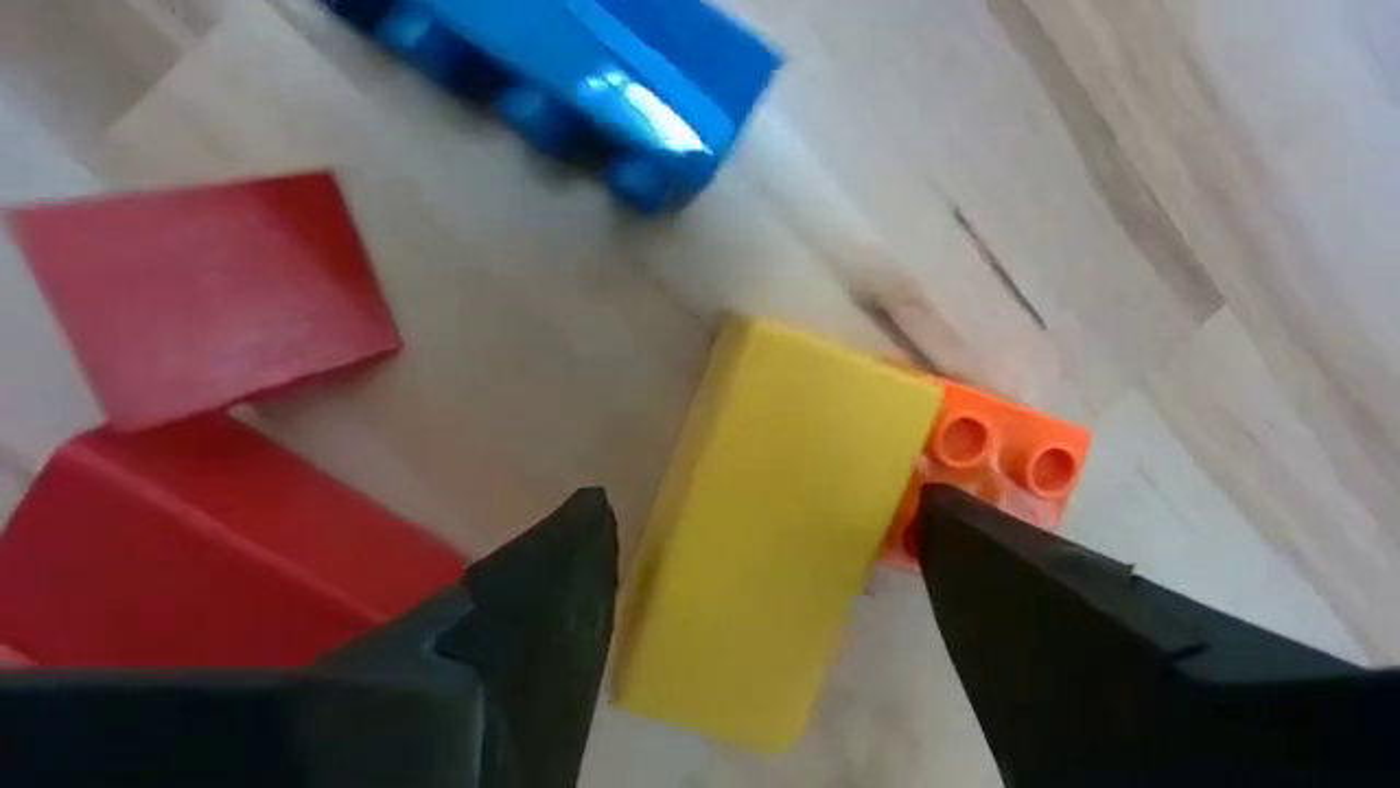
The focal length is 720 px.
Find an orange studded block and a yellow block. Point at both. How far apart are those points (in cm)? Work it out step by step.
Orange studded block: pixel (996, 460), depth ≈ 11.2 cm
Yellow block: pixel (766, 526), depth ≈ 10.0 cm
Difference across the image ≈ 3.8 cm
Depth difference = 11.2 − 10.0 = 1.2 cm
Total distance = √(difference across the image² + depth difference²) = √(3.8² + 1.2²) = 4.0 cm
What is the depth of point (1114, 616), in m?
0.07
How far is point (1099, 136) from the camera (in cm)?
12.6
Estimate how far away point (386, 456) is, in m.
0.12
